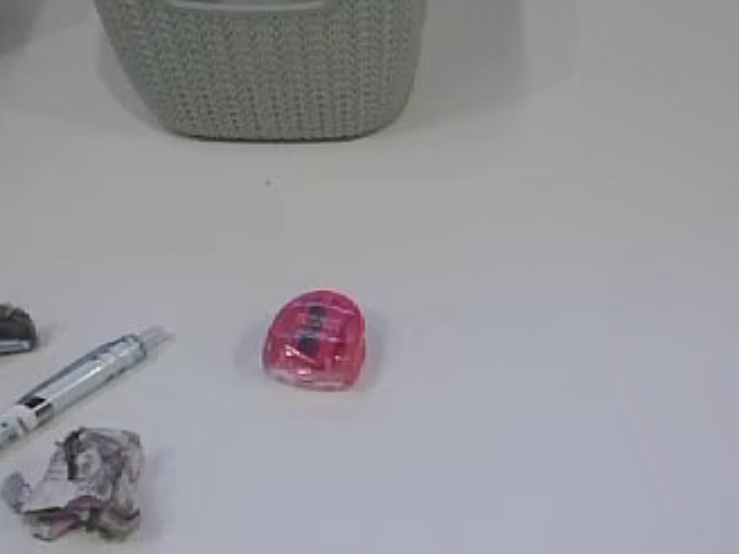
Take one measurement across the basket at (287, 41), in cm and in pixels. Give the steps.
True span ≈ 13.5 cm
Opposite edges: (111, 41), (420, 41)
Span in the image = 420 − 111 = 309 px
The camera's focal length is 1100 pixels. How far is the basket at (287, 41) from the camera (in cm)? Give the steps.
Distance from the camera = focal length × true span / span in the image = 1100 × 13.5 / 309 = 48.1 cm
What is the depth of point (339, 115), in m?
0.513
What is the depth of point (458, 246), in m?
0.485
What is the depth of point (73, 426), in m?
0.418
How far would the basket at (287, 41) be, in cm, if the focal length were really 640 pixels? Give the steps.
Distance from the camera = focal length × true span / span in the image = 640 × 13.5 / 309 = 28.0 cm
